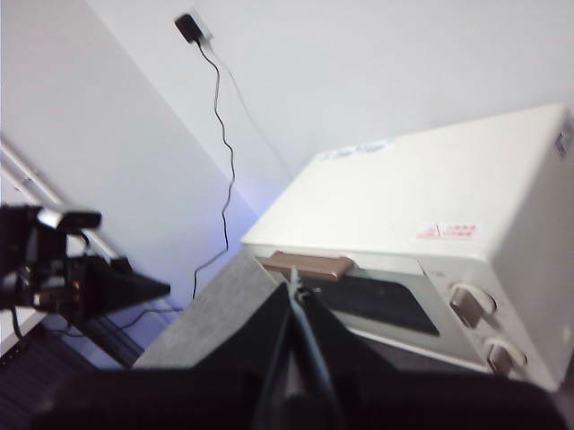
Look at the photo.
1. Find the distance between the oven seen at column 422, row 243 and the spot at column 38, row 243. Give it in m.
Approximately 0.329 m.
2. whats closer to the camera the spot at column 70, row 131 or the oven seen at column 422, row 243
The oven seen at column 422, row 243.
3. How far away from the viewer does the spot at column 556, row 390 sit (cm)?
Approximately 37.8 cm.
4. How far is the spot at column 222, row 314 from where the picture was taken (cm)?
Approximately 86.4 cm.
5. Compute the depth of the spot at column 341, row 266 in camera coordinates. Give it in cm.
Approximately 40.4 cm.
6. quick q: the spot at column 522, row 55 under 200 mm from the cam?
No.
